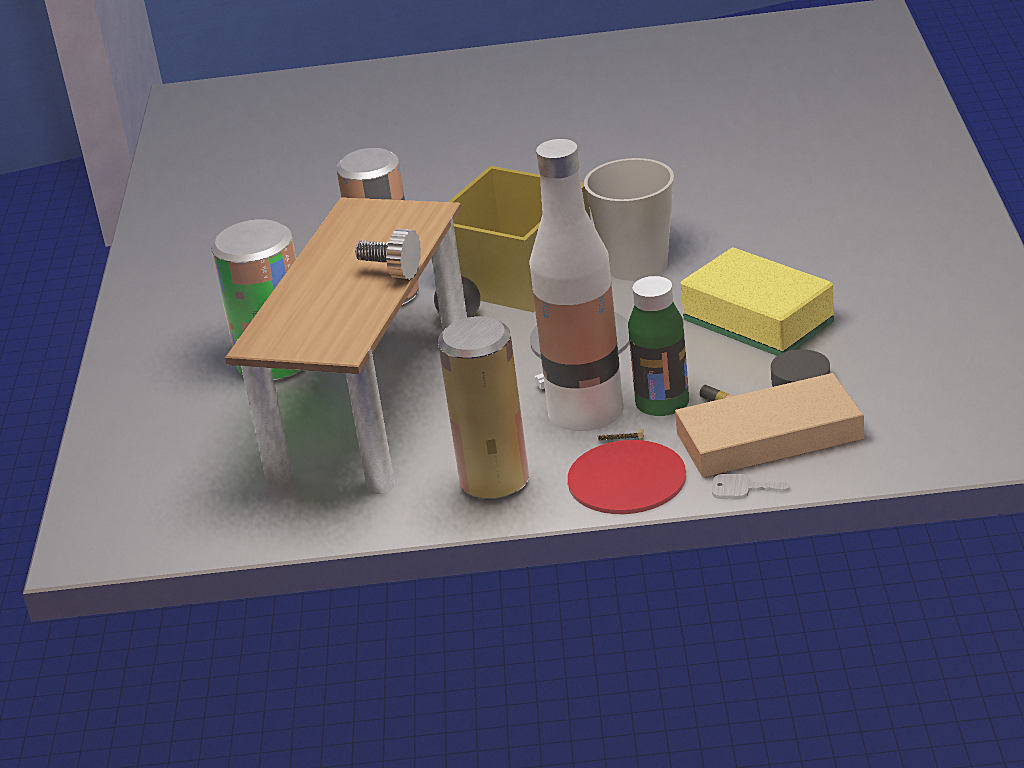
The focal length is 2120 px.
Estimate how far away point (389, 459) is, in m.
1.60
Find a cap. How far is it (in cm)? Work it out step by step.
Pixel: (798, 366)
Edge pixels: (771, 371), (827, 358)
Size in pixels = sqrt((827 - 771)^2 + (371 - 358)^2) = 57 px
Physical size: about 4.6 cm
Distance from the camera = focal length * physical size / size in pixels = 2120 * 4.6 / 57 = 171.1 cm
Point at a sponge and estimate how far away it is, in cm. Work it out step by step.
Pixel: (757, 301)
Edge pixels: (687, 277), (826, 326)
Size in pixels = sqrt((826 - 687)^2 + (326 - 277)^2) = 147 px
Physical size: about 12.1 cm
Distance from the camera = focal length * physical size / size in pixels = 2120 * 12.1 / 147 = 174.5 cm
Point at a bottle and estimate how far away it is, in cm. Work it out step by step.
Pixel: (573, 300)
Edge pixels: (533, 289), (610, 280)
Size in pixels = sqrt((610 - 533)^2 + (289 - 280)^2) = 78 px
Physical size: about 5.8 cm
Distance from the camera = focal length * physical size / size in pixels = 2120 * 5.8 / 78 = 157.6 cm
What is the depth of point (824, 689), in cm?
272.6
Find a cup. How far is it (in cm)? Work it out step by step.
Pixel: (632, 214)
Edge pixels: (629, 158), (629, 280)
Size in pixels = 280 - 158 = 122 px
Physical size: about 10.7 cm
Distance from the camera = focal length * physical size / size in pixels = 2120 * 10.7 / 122 = 185.9 cm
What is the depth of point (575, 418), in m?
1.64
